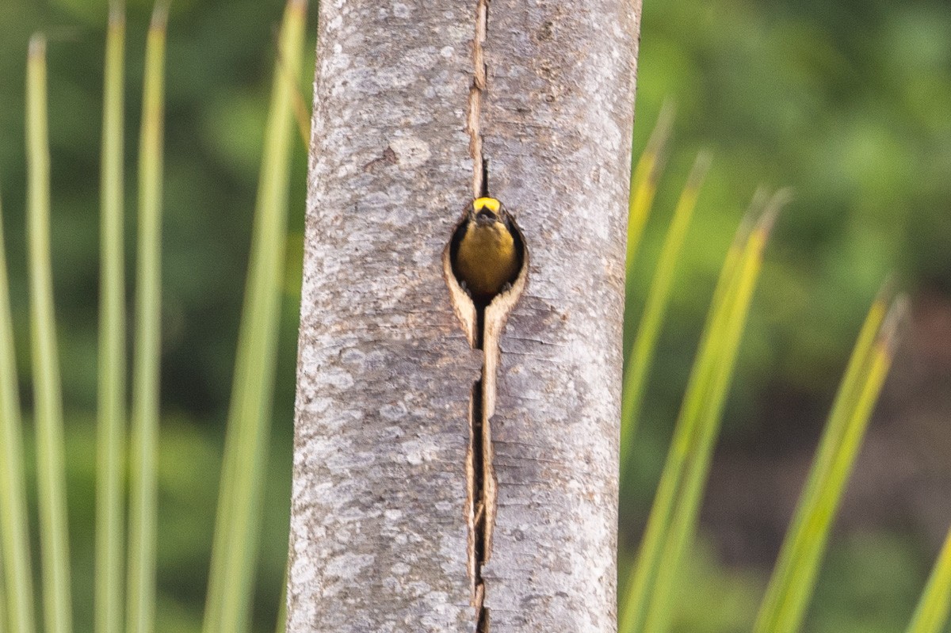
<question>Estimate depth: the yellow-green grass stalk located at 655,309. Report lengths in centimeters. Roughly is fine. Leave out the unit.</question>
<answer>141</answer>
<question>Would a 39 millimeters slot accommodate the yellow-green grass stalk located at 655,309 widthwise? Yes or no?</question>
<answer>Yes.</answer>
